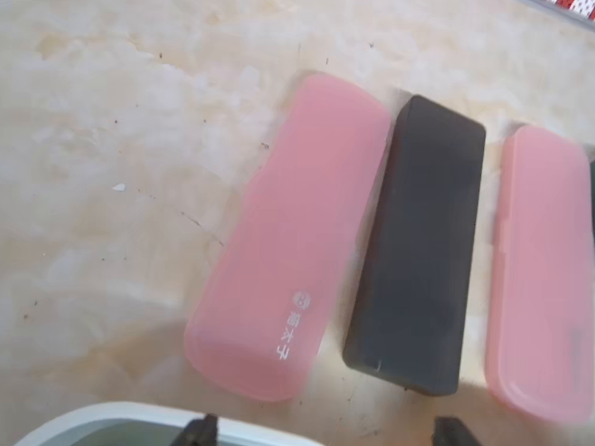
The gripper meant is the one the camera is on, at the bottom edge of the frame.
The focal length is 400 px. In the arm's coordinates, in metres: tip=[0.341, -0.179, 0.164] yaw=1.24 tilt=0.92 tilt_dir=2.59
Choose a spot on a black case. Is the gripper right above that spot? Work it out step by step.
Black case: pixel (405, 330)
Where the gripper would land: (268, 426)
Gap right in the image ≈ 0.087 m
Gap up in the image ≈ 0.046 m
Image right, in the arm's axes = (cos(yaw), sin(yaw)) = (cos(1.24), sin(1.24)) = (0.325, 0.946)
Image up, in the arm's axes = (-sin(yaw), cos(yaw)) = (-0.946, 0.325)
Move = gap right × image right + gap up × image up = 0.087 × (0.325, 0.946) + 0.046 × (-0.946, 0.325) = (-0.015, 0.097) m
New position = tip + move = (0.341, -0.179) + (-0.015, 0.097) = (0.326, -0.082) m
Distance to move = √((-0.015)² + 0.097²) = 0.098 m
Lined up (within 0.02 m)? 0.098 ≥ 0.02, so no
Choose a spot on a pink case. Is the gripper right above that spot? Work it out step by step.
Pink case: pixel (254, 330)
Where the gripper would land: (268, 426)
Gap right in the image ≈ -0.002 m
Gap up in the image ≈ 0.044 m
Image right, in the arm's axes = (cos(yaw), sin(yaw)) = (cos(1.24), sin(1.24)) = (0.325, 0.946)
Image up, in the arm's axes = (-sin(yaw), cos(yaw)) = (-0.946, 0.325)
Move = gap right × image right + gap up × image up = -0.002 × (0.325, 0.946) + 0.044 × (-0.946, 0.325) = (-0.042, 0.012) m
New position = tip + move = (0.341, -0.179) + (-0.042, 0.012) = (0.299, -0.167) m
Distance to move = √((-0.042)² + 0.012²) = 0.044 m
Lined up (within 0.02 m)? 0.044 ≥ 0.02, so no
